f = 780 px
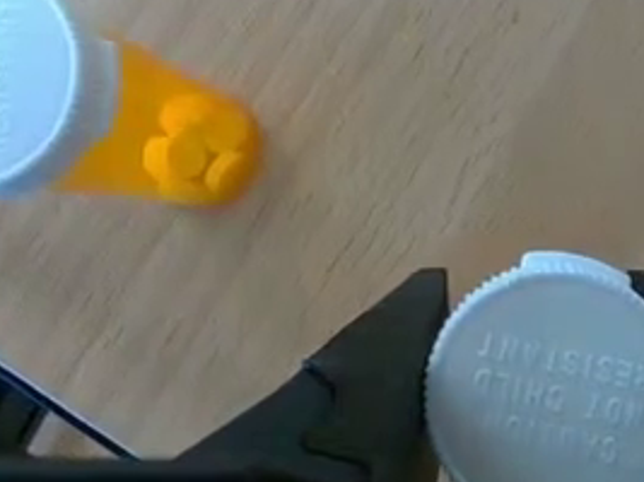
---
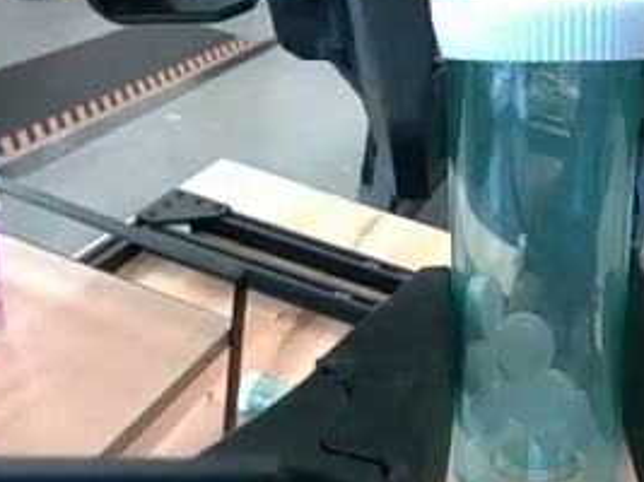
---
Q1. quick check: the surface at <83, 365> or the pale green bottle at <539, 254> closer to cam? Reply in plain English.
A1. In this photo, of the surface at <83, 365> and the pale green bottle at <539, 254>, the one closer to the camera is the pale green bottle at <539, 254>.

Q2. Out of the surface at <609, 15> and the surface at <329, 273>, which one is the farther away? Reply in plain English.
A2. Of the surface at <609, 15> and the surface at <329, 273>, the one sitting further away is the surface at <329, 273>.

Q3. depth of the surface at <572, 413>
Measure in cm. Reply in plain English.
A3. Looking through the camera, the surface at <572, 413> is about 9.6 cm away.

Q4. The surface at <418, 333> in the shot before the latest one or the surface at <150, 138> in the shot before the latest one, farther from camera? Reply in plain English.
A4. Ranking the surface at <418, 333> in the shot before the latest one and the surface at <150, 138> in the shot before the latest one by depth, the farther comes out as the surface at <150, 138> in the shot before the latest one.

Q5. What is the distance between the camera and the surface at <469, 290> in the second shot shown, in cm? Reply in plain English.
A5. Judging by eye, the surface at <469, 290> in the second shot shown is 9.8 cm from the camera.

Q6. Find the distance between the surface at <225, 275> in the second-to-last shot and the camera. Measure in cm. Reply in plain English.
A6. In camera coordinates, the surface at <225, 275> in the second-to-last shot has a depth of 15.0 cm.

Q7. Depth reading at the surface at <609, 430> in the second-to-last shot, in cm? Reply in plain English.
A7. The depth at the surface at <609, 430> in the second-to-last shot is 7.4 cm.

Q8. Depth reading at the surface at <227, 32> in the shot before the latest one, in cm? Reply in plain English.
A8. Along the camera's viewing axis, the surface at <227, 32> in the shot before the latest one is 15.1 cm out.

